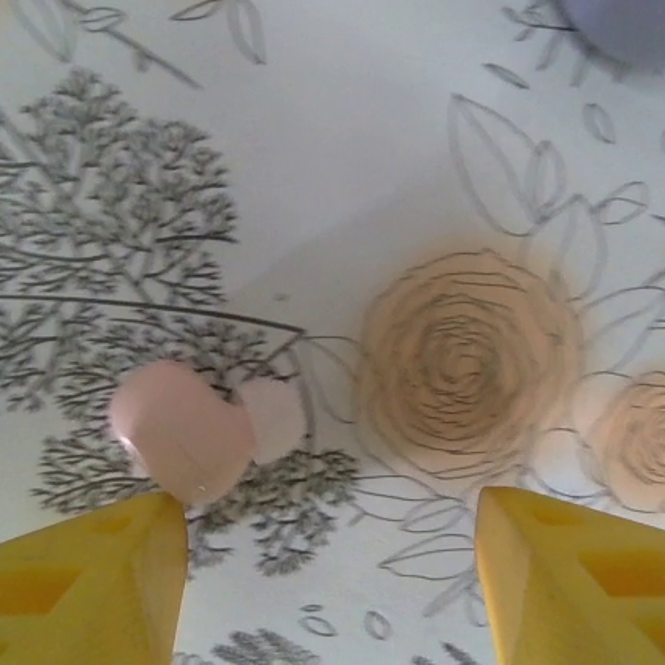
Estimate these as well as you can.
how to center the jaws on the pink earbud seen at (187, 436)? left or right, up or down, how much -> I'd say 0.8 in to the left and 0.6 in up.
